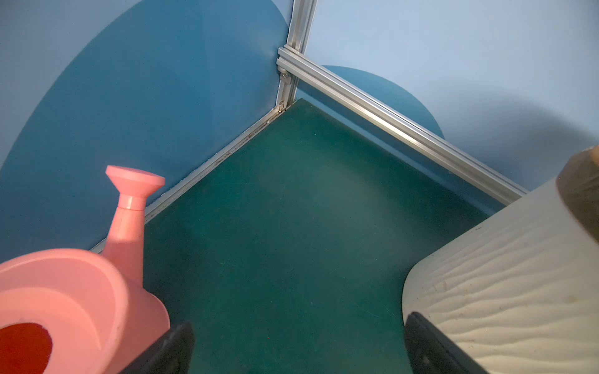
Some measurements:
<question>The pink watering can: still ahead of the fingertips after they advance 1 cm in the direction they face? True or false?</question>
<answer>true</answer>
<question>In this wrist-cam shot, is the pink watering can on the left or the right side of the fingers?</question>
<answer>left</answer>
